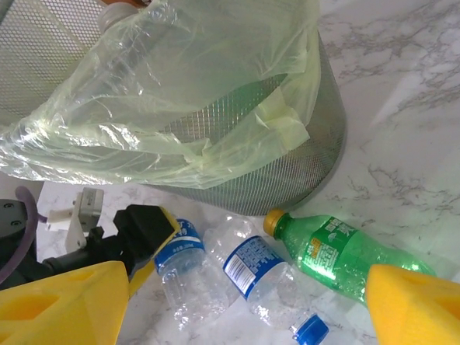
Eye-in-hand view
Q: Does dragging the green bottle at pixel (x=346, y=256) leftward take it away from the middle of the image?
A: No.
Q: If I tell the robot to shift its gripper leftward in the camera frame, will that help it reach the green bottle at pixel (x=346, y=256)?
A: No.
